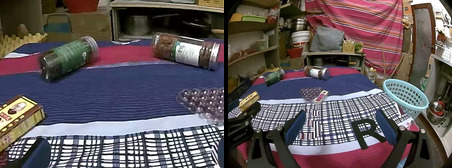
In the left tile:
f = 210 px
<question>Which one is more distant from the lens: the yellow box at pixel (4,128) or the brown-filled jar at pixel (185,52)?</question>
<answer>I think the brown-filled jar.</answer>
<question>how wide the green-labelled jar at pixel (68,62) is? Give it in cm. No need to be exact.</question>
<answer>I'd put it at 6 cm.</answer>
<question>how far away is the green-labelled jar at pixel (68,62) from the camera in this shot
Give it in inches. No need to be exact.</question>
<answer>15 in, roughly.</answer>
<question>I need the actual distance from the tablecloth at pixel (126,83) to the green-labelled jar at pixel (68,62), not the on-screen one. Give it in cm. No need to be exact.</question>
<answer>The distance is about 12 cm.</answer>
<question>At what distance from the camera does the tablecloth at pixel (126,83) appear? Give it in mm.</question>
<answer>367 mm, roughly.</answer>
